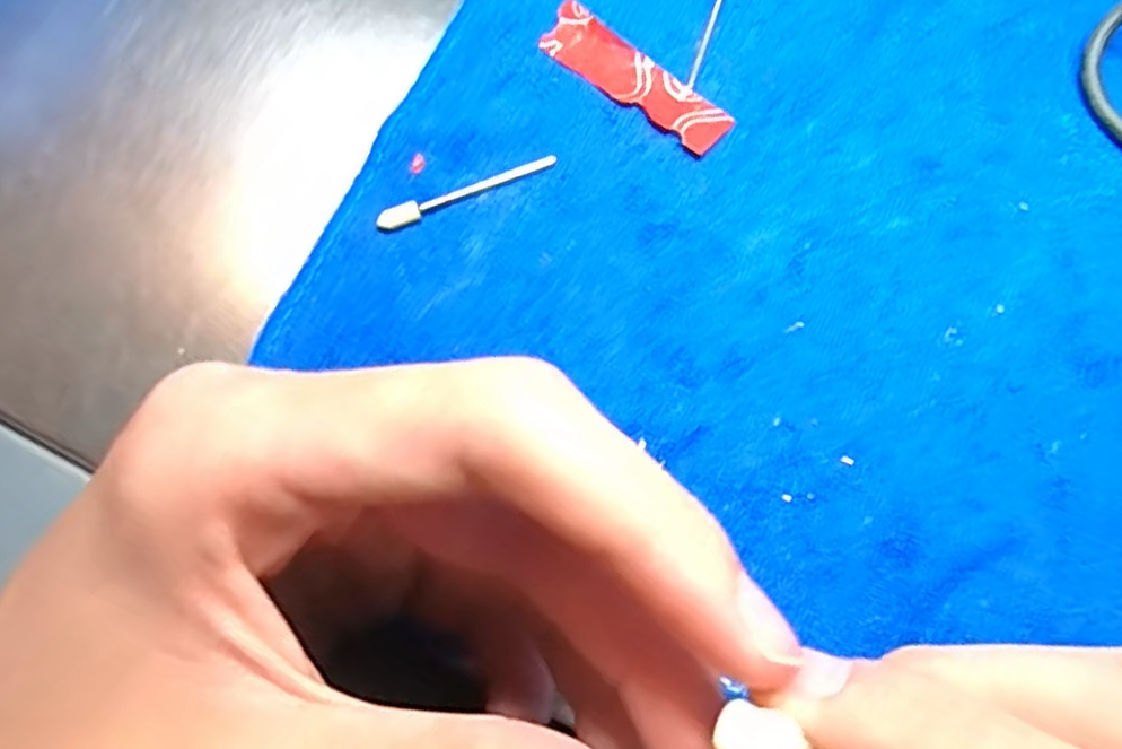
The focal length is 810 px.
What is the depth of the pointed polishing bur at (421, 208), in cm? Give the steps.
Opposite edges: (376, 225), (557, 161)
Actual span ≈ 5.0 cm
Span in pixels = √((557 - 376)² + (225 - 161)²) = 192 px
Depth = focal length · actual span / span in pixels = 810 · 5.0 / 192 = 21.1 cm
